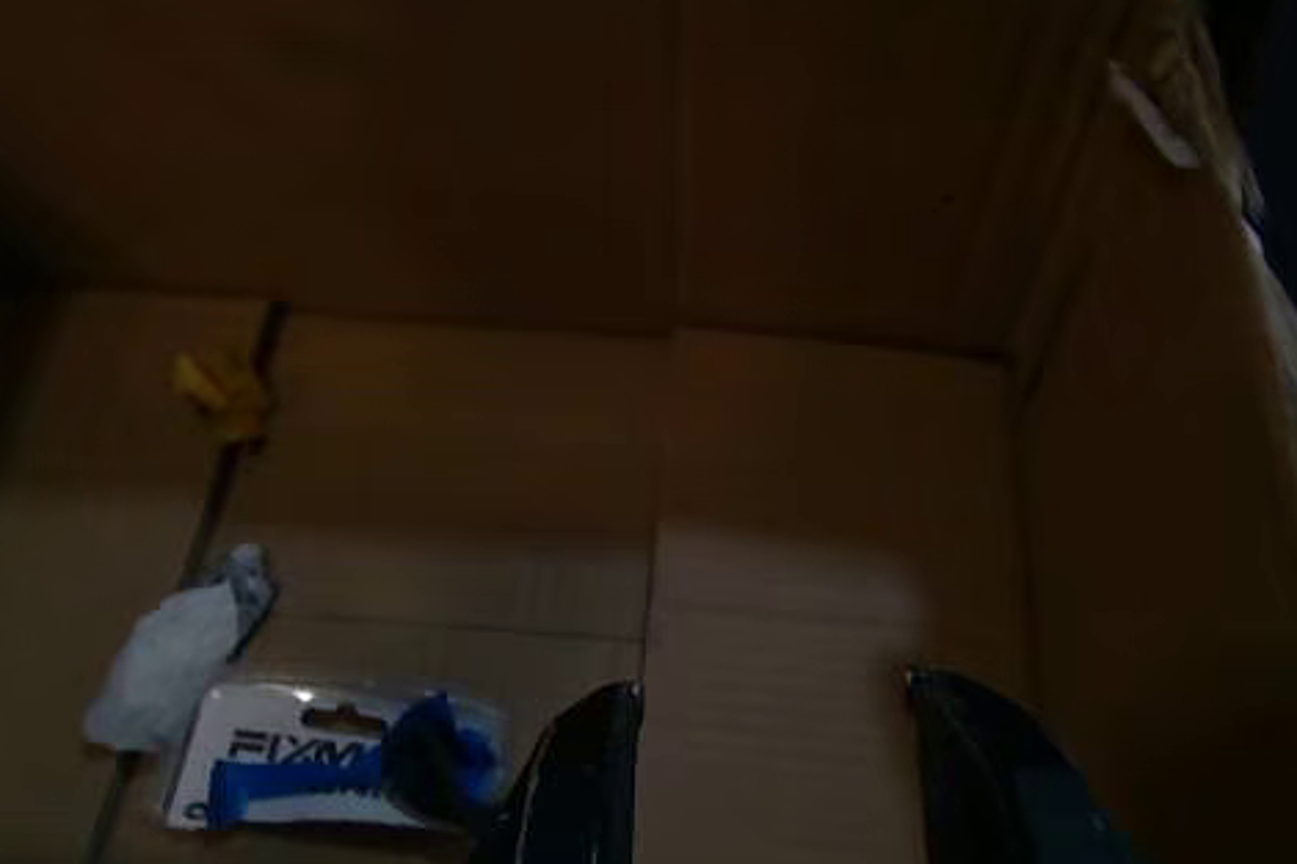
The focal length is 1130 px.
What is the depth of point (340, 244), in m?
0.41
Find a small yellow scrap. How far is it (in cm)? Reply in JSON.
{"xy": [224, 390], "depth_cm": 40.3}
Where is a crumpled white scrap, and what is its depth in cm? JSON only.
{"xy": [172, 655], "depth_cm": 35.7}
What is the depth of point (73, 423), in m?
0.41
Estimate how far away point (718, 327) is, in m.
0.43
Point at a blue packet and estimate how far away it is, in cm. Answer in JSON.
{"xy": [332, 757], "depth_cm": 34.5}
